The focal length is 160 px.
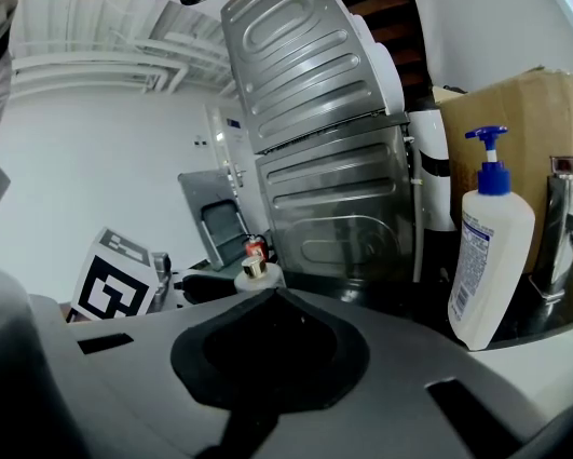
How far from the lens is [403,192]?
0.375 meters

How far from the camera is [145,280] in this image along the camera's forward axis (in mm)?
105

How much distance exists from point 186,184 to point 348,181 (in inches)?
62.27

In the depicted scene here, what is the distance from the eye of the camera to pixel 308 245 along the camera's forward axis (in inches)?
23.37

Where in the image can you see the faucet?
(559, 221)

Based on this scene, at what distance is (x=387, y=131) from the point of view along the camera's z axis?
0.334 metres

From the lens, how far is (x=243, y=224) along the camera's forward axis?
1956 mm

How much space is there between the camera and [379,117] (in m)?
0.330

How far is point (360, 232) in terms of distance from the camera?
47.5 cm

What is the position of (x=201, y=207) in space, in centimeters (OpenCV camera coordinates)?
(-88.3, -21.1, 154.0)

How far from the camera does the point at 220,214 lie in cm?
172.6

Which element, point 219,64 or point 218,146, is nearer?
point 219,64

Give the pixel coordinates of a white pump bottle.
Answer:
(489,260)

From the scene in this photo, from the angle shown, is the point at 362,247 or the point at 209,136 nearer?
the point at 362,247

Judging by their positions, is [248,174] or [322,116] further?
[248,174]

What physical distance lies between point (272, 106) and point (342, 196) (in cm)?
37.7

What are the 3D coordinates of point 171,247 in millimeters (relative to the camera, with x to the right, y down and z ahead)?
(-1158, 212, 1423)

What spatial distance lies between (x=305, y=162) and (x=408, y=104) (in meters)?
1.932

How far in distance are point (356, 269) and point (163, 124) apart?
7.120 ft
